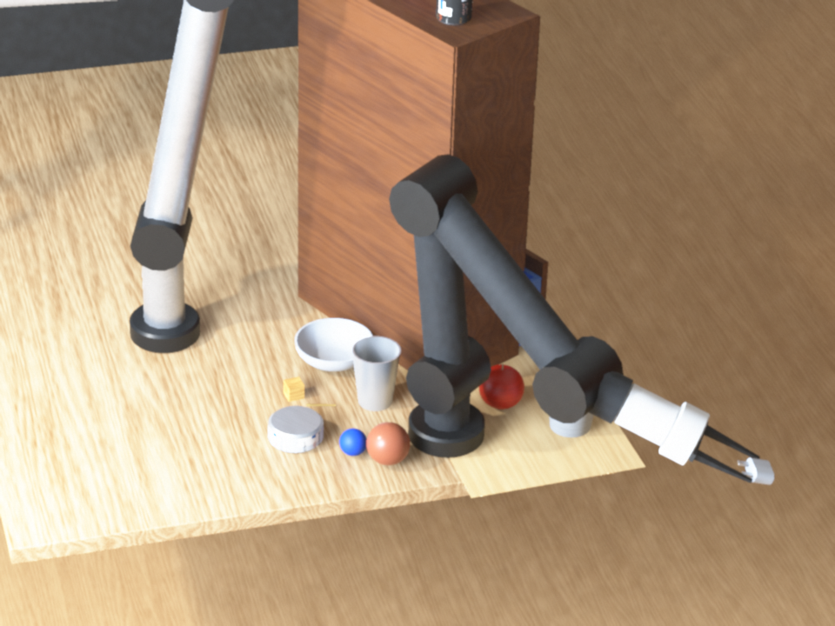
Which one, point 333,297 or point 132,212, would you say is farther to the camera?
point 132,212

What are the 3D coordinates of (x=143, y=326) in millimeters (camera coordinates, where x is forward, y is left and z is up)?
(4055, 445, -22)

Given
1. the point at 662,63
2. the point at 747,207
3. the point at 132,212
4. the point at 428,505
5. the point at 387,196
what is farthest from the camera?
the point at 662,63

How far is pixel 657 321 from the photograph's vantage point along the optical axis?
5.461m

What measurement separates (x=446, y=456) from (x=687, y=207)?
2.169 m

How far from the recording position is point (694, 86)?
250.61 inches

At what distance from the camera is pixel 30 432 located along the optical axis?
386.5cm

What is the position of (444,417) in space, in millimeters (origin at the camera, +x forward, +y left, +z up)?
(3824, -42, -161)

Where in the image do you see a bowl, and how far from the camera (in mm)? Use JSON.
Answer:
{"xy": [330, 342], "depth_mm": 4080}

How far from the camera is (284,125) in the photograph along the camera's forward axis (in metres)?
4.690

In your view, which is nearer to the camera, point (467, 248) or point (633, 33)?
point (467, 248)

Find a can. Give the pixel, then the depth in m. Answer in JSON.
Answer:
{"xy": [296, 429], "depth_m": 3.833}

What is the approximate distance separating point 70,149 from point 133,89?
25.3 cm

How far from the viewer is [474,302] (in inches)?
154.96

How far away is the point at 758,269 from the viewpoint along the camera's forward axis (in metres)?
5.650

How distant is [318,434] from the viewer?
3.840m

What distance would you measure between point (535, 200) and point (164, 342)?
1.986m

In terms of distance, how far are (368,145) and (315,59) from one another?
163mm

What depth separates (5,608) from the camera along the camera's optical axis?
4.605 m
